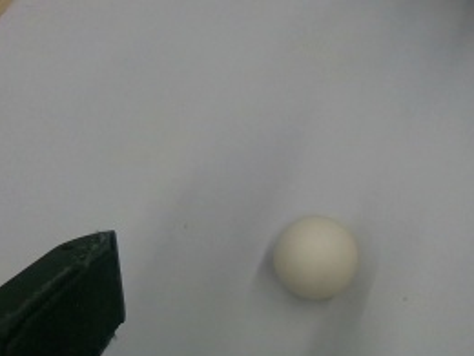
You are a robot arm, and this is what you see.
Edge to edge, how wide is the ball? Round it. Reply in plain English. A gripper closing on the ball needs an opening of about 4 cm.
